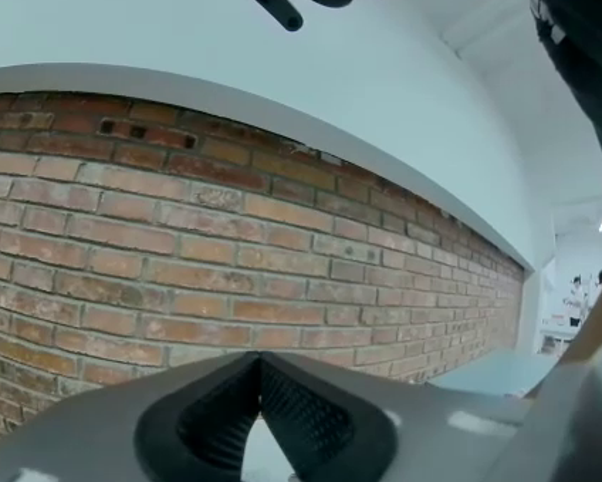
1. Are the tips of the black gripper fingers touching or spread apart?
Touching or nearly touching
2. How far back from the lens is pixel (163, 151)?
That's 0.373 m.
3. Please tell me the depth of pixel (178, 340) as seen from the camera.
That's 0.350 m.
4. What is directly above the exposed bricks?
A smooth white wall section
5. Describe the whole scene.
A wide-angle view from a gripper camera shows a long wall of reddish-brown bricks beneath a smooth white surface. Black gripper fingers are at the bottom, above a blurry grey surface. On the right, the view opens into a bright white area with some dark markings on a far wall.
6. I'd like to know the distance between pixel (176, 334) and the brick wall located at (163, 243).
It's about 0.183 m.
